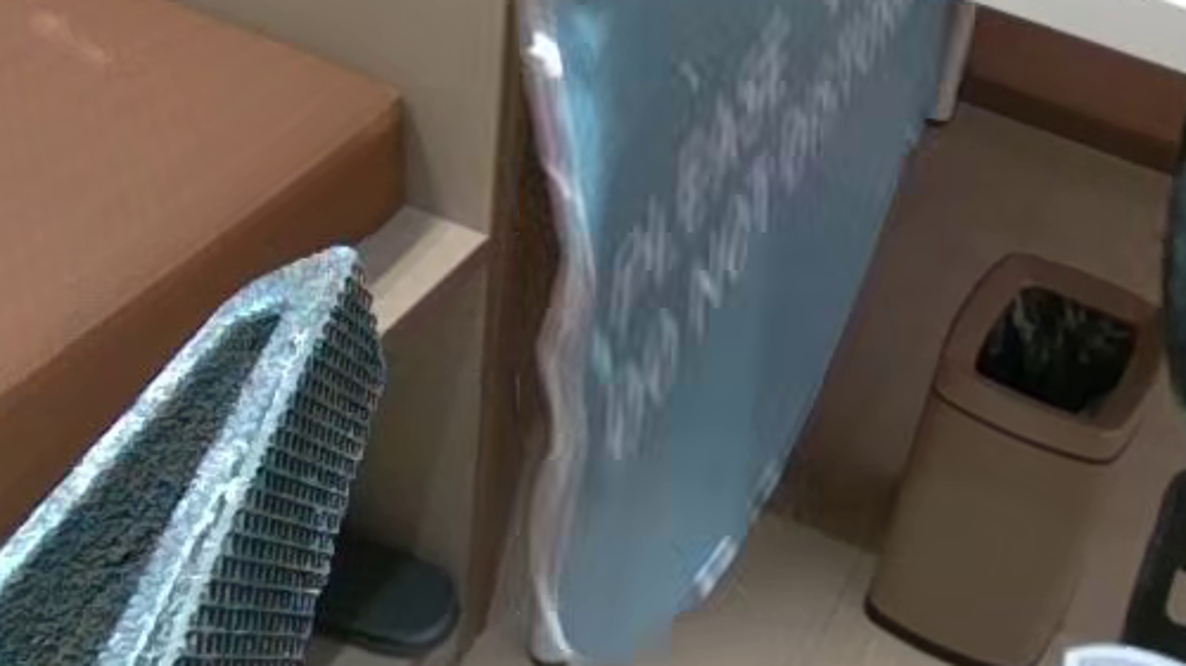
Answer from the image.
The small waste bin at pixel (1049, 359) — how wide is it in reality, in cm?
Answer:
15
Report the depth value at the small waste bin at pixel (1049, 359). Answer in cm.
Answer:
132
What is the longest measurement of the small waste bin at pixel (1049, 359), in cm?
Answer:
35
